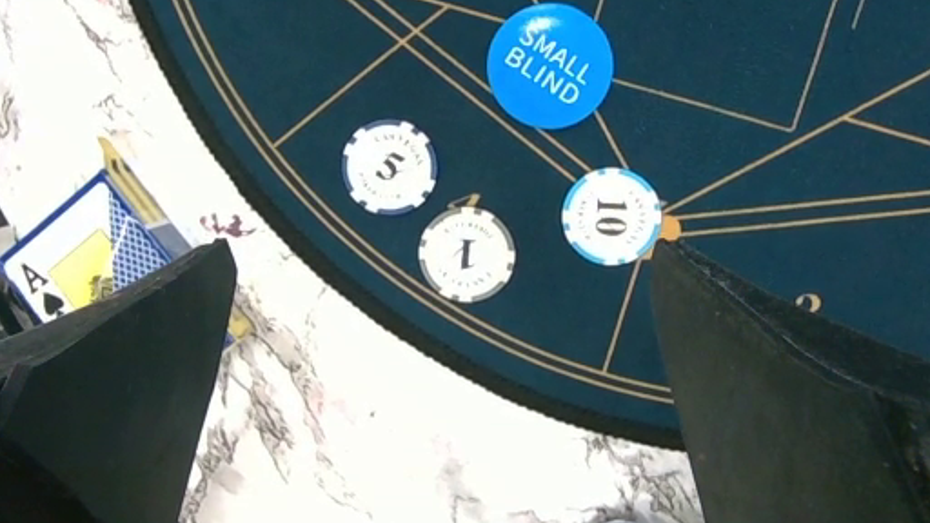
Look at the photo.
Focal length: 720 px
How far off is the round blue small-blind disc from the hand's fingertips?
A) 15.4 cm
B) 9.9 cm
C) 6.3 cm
A
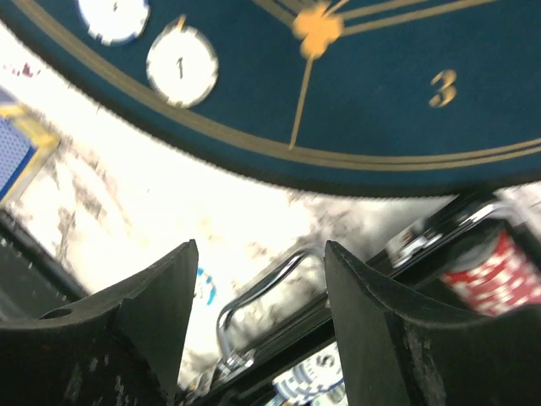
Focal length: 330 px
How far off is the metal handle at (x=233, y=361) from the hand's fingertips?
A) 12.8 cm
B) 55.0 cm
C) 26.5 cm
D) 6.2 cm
A
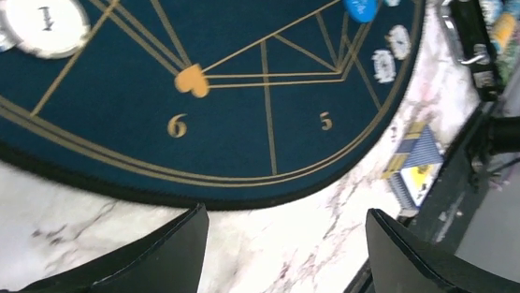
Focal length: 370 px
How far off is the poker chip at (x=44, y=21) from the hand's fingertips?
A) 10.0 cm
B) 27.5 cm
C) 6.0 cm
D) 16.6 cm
D
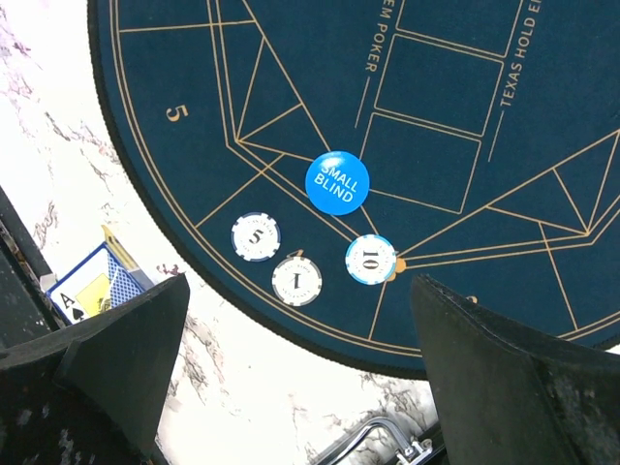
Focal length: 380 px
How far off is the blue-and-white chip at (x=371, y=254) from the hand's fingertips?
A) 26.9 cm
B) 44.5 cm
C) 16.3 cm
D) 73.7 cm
C
